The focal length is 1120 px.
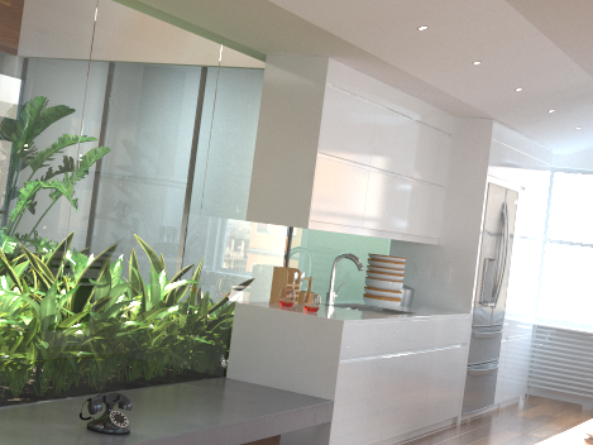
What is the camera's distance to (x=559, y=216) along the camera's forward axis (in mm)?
11045

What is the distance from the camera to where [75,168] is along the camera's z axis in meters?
4.97

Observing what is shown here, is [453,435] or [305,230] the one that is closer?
[305,230]

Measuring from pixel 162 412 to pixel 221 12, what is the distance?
1.91 metres

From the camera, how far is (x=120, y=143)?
17.3 ft

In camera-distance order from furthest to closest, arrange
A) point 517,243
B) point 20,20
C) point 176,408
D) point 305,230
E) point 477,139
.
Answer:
point 517,243, point 477,139, point 305,230, point 176,408, point 20,20

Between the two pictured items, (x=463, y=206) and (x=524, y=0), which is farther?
(x=463, y=206)

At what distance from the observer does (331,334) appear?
629cm

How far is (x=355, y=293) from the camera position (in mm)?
8301

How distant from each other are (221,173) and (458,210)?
2.89 meters

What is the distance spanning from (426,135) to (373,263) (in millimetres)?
980

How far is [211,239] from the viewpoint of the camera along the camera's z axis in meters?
6.21

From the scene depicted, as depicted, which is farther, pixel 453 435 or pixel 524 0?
pixel 453 435

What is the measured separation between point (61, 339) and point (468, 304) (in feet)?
13.9

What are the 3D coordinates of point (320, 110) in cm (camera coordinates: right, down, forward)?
(13, -63, 639)

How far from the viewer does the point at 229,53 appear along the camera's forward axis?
616cm

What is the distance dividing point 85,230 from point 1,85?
0.92 metres

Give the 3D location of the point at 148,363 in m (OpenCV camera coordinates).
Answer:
(-0.76, 0.72, 5.75)

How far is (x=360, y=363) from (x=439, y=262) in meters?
2.26

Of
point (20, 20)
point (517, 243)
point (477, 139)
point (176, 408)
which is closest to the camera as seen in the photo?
point (20, 20)

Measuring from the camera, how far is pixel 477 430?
8.35 meters

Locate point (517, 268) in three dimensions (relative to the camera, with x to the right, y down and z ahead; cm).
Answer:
(183, 38, 970)

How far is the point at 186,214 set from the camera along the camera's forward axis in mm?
5928
